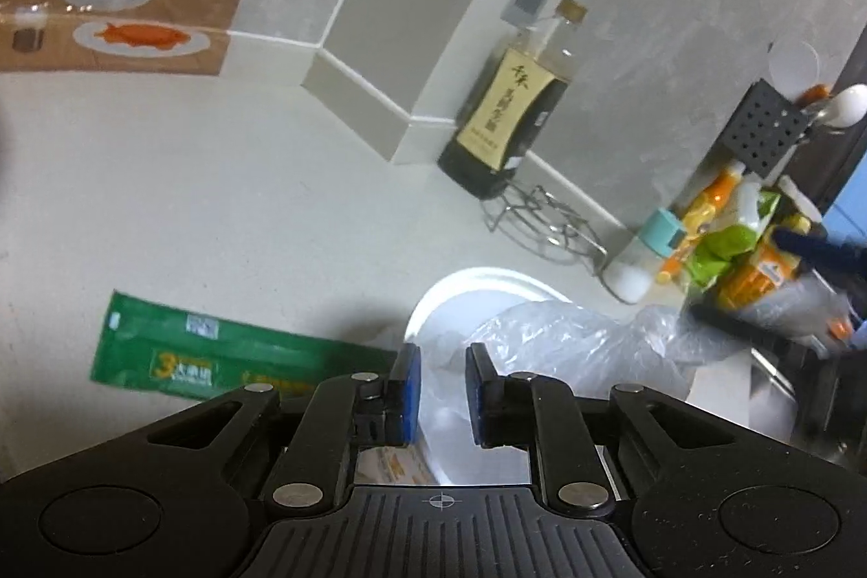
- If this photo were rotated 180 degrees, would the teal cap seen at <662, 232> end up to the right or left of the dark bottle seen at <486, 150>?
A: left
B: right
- A
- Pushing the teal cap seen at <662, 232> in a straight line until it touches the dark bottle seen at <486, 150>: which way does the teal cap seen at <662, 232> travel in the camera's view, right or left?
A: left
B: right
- A
